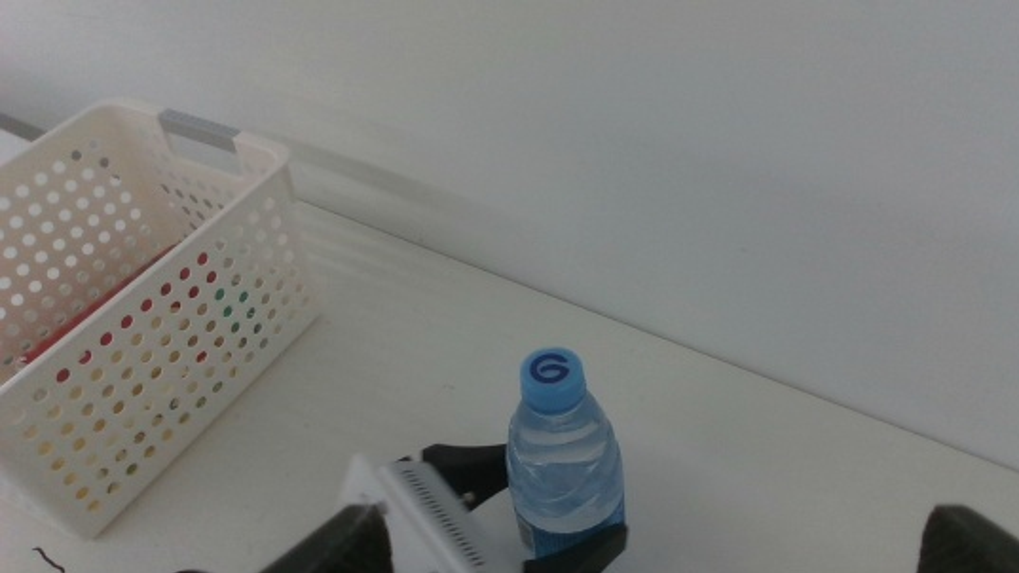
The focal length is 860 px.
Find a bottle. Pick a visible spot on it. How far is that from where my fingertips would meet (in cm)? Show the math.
Where the fingertips would meet: at (655, 570), depth ≈ 11.9 cm
Bottle: at (562, 448), depth ≈ 42.5 cm
Ahead = object depth − fingertip depth = 42.5 − 11.9 = 30.6 cm
Right of the fingertips ≈ -2.9 cm
Down from the fingertips ≈ 2.2 cm
Total distance = √(ahead² + right² + down²) = √(30.6² + (-2.9)² + 2.2²) = 30.8 cm
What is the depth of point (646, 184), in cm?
55.7
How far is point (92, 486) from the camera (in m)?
0.524
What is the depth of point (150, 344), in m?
0.520
